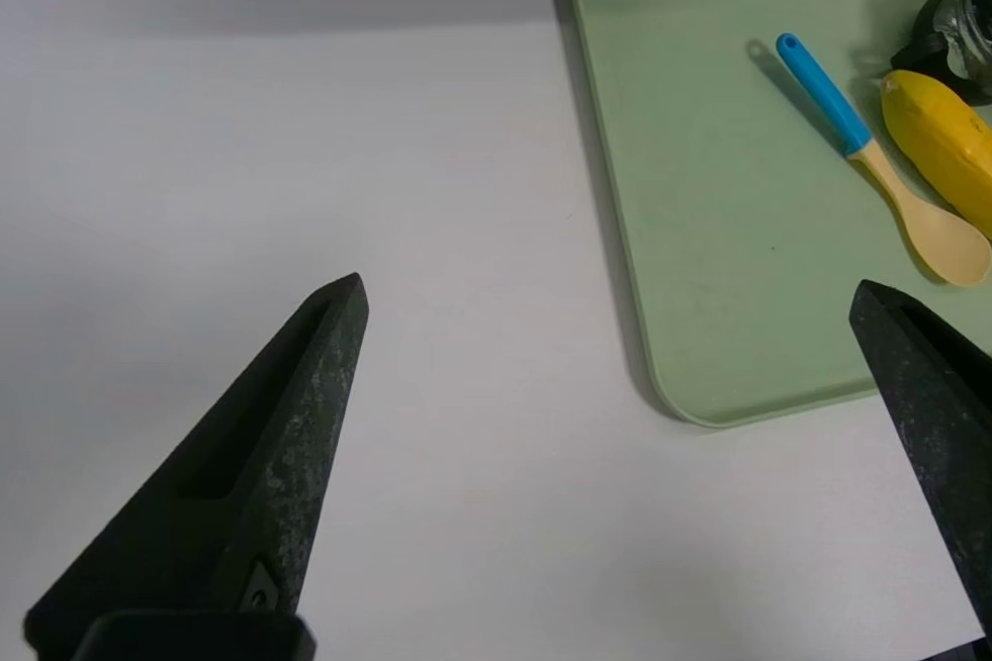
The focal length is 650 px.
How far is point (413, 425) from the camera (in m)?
0.292
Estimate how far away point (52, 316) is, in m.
0.264
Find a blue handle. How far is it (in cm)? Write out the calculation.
Pixel: (798, 61)
Edge pixels: (785, 34), (862, 149)
Size in the image = sqrt((862 - 785)^2 + (149 - 34)^2) = 138 px
Actual size: about 7.6 cm
Distance from the camera = focal length * actual size / size in the image = 650 * 7.6 / 138 = 35.8 cm
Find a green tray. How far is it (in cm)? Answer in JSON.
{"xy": [757, 224], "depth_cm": 35.0}
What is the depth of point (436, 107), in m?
0.319
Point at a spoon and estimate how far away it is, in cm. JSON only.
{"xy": [951, 245], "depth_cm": 37.1}
